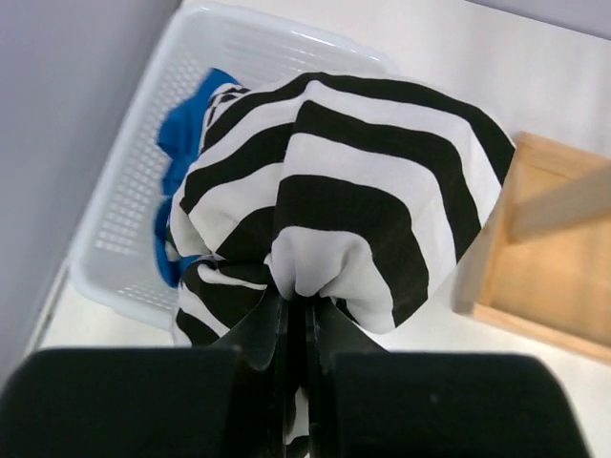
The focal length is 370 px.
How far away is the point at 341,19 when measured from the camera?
53.4 cm

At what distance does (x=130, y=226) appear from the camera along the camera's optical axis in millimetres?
414

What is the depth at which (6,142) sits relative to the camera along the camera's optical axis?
36.6cm

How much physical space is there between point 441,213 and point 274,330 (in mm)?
75

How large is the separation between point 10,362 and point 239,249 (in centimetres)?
10.3

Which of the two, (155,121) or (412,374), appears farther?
(155,121)

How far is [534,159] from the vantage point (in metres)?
0.457

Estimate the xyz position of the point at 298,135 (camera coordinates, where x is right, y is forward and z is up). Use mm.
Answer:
(-3, 131, 34)

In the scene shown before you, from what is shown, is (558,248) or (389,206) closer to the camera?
(389,206)

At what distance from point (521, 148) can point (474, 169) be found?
14.97 inches

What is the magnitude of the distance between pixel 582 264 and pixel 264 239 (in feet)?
1.671

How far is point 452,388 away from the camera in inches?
1.27

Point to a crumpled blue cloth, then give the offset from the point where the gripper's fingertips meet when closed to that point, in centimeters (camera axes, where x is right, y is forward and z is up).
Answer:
(186, 134), offset (-13.1, 26.1, 12.8)

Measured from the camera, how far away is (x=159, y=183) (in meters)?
0.444

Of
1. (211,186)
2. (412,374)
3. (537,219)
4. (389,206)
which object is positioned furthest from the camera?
(537,219)

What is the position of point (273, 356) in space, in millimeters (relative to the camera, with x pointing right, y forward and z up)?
(-6, 71, -24)

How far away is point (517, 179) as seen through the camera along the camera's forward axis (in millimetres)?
446

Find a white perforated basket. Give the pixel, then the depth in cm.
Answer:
[125, 211], 40.2 cm

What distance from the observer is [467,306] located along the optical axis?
1.451 ft
